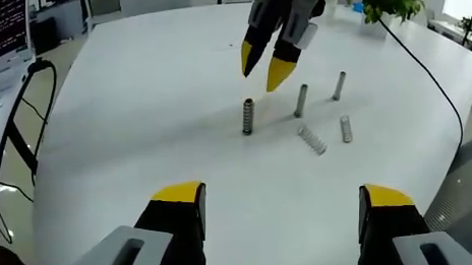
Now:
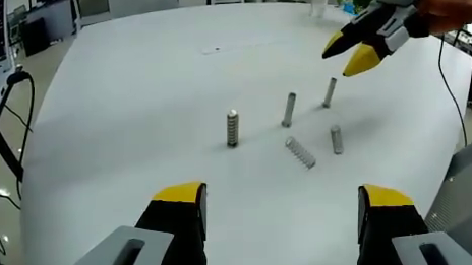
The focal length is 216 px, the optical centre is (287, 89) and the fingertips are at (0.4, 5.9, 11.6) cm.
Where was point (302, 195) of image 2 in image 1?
[312, 180]
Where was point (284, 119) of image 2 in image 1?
[296, 109]
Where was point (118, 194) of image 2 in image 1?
[130, 182]
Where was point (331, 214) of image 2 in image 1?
[336, 204]
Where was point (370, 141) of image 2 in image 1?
[379, 131]
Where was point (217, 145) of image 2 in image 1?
[231, 134]
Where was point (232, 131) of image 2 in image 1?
[248, 118]
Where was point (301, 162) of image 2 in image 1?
[312, 149]
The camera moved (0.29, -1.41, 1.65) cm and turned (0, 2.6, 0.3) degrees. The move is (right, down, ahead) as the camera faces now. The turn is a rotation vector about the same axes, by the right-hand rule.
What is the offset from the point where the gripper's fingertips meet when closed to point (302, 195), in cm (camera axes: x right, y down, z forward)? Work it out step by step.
Match in image 1: (312, 180)
Lens distortion: too large to triangulate
Depth ~ 23.7 cm
Right of the camera ~ 1.9 cm
Down from the camera ~ 12.9 cm
From the fingertips = (right, down, depth) - fingertips = (1.9, 12.9, 23.7) - (0.4, 5.9, 11.6) = (1.5, 7.0, 12.1) cm
Between the fingers? no
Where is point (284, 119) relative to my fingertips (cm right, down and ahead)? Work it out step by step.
Match in image 1: (296, 109)
Lens distortion: small
With the camera's turn undone = (296, 109) rotated by (0, -2.6, -0.3) degrees = (286, 109)
Shift in y = 109 - 119 = -10 px
Pixels from centre = 109 - 89 = 20 px
Depth = (focal length * move down - pixels from centre * move ahead) / shift = (216 * (-1.41) - 20 * 1.65) / (-10) = (-304.56 - 33) / (-10) = -337.56 / (-10) = 33.8 cm
Right of the camera = (x - centre x) * depth / focal length = (284 - 287) * 33.8 / 216 = -0.5 cm
Down from the camera = (y - centre y) * depth / focal length = (119 - 89) * 33.8 / 216 = 4.7 cm
From the fingertips = (right, down, depth) - fingertips = (-0.5, 4.7, 33.8) - (0.4, 5.9, 11.6) = (-0.9, -1.2, 22.2) cm
Between the fingers? no
